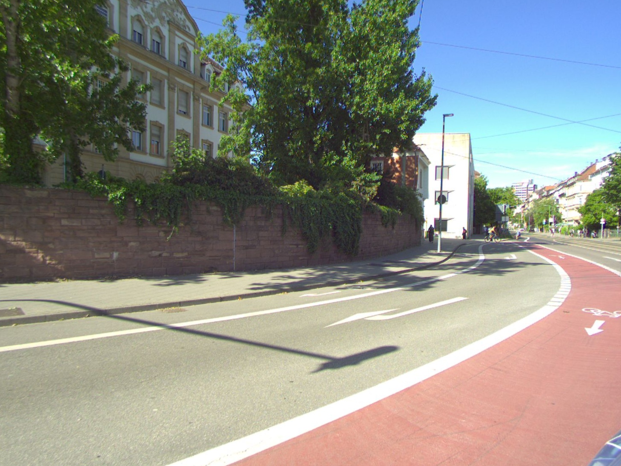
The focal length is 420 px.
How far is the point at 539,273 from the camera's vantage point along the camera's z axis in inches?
605

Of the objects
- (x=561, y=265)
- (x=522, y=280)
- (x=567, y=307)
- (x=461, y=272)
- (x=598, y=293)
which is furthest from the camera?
(x=561, y=265)

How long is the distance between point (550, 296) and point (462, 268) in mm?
7591

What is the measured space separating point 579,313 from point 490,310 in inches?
61.6

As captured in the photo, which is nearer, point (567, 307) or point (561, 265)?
point (567, 307)

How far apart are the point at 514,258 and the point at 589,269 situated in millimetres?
5964

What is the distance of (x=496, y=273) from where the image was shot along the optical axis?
15.4 metres

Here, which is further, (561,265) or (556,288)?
(561,265)

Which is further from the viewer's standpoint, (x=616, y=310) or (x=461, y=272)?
(x=461, y=272)

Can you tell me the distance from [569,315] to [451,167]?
176 feet

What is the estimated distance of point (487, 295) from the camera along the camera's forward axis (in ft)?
33.8

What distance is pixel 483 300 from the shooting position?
31.3 ft

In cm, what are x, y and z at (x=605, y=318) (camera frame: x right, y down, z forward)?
(538, 144, 762)

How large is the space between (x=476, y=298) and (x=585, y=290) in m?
3.69

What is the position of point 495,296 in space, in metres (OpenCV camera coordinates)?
(4.60, 1.44, 10.08)

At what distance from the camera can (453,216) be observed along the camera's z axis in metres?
58.1

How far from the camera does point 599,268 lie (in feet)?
57.8

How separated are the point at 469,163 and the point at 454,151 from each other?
244cm

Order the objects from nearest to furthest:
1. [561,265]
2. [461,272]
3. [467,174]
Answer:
[461,272] → [561,265] → [467,174]

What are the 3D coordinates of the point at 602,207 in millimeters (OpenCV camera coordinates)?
(55110, -4439, 79015)

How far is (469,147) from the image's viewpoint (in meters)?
56.5

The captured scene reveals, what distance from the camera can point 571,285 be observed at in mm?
12225

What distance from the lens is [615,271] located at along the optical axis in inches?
642
